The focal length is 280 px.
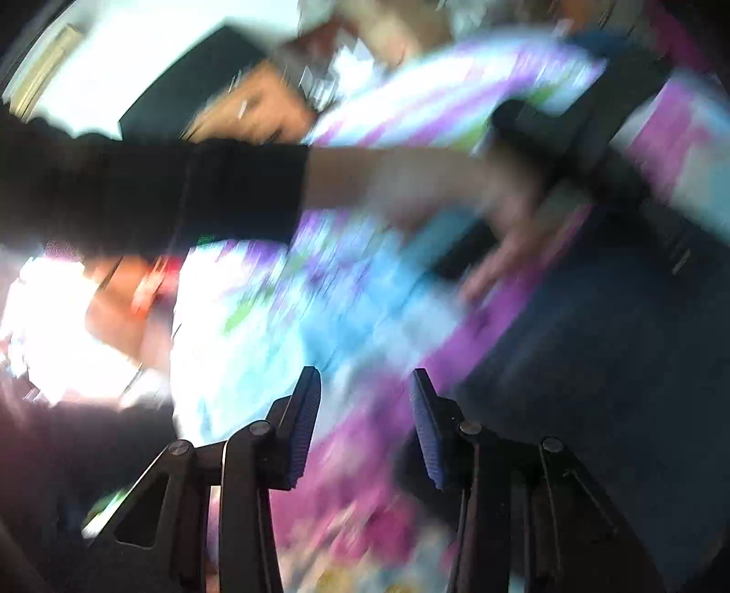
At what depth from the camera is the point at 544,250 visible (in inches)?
4.44

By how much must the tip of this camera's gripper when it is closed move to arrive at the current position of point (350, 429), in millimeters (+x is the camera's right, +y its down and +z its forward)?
(-10, 57, 68)

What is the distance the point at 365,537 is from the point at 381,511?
26mm

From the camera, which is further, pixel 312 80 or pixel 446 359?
pixel 312 80

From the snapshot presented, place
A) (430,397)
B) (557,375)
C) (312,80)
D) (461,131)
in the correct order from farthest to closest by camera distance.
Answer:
(312,80), (461,131), (557,375), (430,397)

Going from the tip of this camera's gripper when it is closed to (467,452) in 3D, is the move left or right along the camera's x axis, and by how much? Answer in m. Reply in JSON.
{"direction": "right", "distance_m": 0.030}

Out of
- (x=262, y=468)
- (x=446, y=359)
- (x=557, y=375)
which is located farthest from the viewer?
(x=446, y=359)

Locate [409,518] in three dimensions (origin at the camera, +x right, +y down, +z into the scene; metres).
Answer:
(0.031, 0.138, 0.141)

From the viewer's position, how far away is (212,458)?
7.1 cm

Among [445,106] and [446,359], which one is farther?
[445,106]

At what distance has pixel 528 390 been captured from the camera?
143mm

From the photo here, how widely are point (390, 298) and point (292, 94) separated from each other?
1.286 metres

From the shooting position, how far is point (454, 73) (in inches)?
20.34

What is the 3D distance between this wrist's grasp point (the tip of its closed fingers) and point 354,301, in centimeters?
13.6

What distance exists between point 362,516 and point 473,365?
131 millimetres

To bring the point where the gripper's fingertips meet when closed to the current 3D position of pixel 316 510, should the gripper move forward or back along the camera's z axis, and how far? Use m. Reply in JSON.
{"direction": "forward", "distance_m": 0.043}

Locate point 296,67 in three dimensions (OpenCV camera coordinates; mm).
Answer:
(-348, -1272, 1088)

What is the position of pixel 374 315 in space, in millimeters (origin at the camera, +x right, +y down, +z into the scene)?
(11, 10, 240)

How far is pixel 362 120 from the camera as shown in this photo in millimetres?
610

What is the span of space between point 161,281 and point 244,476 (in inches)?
55.31

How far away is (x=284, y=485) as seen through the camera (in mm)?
66

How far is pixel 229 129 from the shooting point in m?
0.961

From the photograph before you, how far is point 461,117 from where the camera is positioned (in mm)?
383

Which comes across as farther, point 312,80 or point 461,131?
point 312,80

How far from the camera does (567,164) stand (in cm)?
7.2

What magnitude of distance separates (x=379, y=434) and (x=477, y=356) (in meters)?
0.086

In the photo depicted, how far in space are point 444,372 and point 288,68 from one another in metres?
1.622
